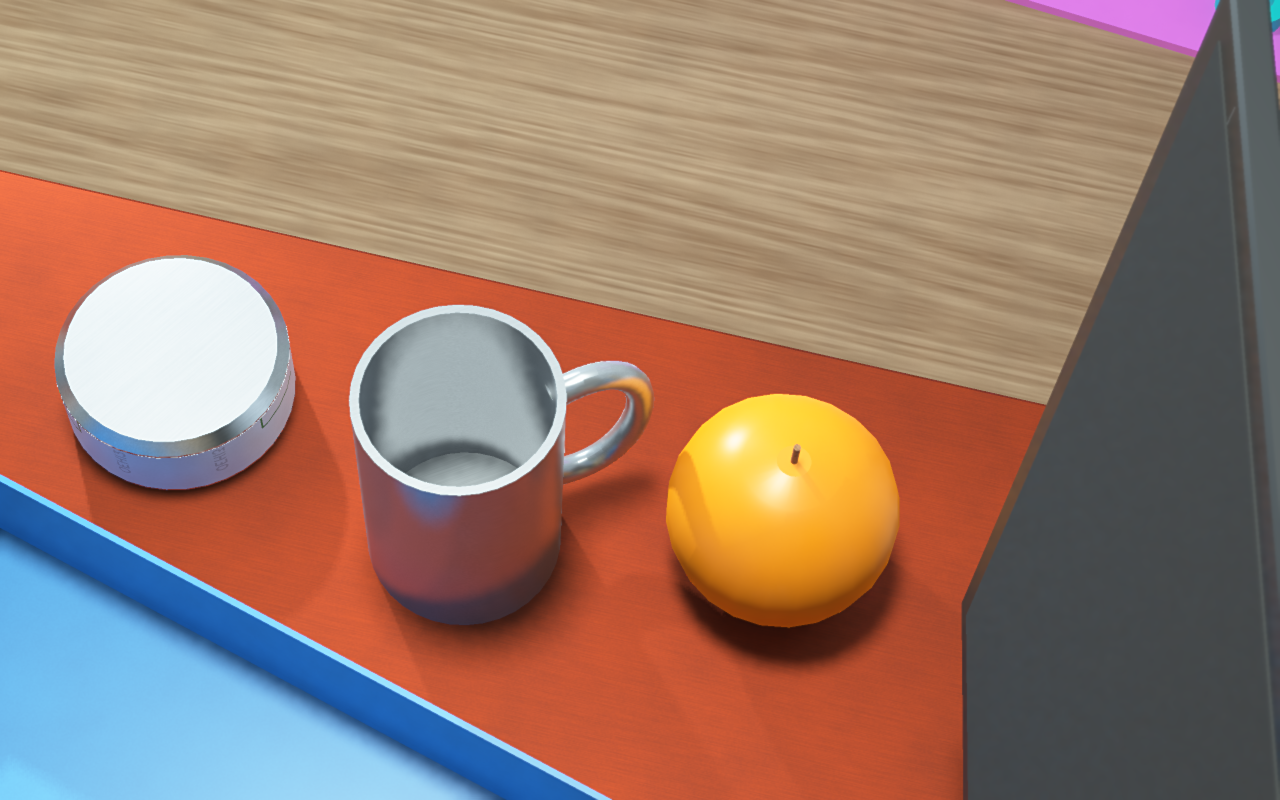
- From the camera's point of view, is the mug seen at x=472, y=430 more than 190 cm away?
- no
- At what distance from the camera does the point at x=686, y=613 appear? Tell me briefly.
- The point at x=686, y=613 is at a depth of 83.3 cm.
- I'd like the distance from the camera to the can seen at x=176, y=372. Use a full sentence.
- In camera coordinates, the can seen at x=176, y=372 has a depth of 83.0 cm.
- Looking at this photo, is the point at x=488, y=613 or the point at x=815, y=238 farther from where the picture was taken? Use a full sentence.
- Of the point at x=488, y=613 and the point at x=815, y=238, the one farther from the camera is the point at x=815, y=238.
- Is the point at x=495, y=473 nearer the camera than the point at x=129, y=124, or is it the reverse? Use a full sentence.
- Comparing the point at x=495, y=473 with the point at x=129, y=124, the nearer to the camera is the point at x=495, y=473.
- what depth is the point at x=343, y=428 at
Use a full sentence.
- The camera sees the point at x=343, y=428 at a depth of 86.2 cm.
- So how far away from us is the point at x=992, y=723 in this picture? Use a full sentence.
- The distance from the camera to the point at x=992, y=723 is 65.8 cm.
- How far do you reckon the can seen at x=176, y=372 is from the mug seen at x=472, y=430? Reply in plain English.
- Straight-line distance, the can seen at x=176, y=372 to the mug seen at x=472, y=430: 10.9 cm.
